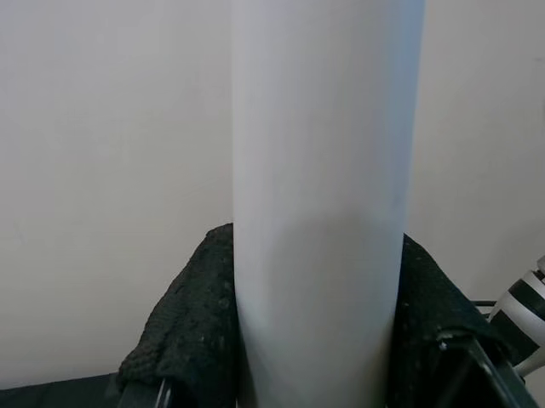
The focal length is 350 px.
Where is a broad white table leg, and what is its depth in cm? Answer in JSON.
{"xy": [320, 195], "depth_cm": 5.6}
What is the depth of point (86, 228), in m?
0.425
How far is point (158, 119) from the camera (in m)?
0.388
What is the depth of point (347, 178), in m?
0.056
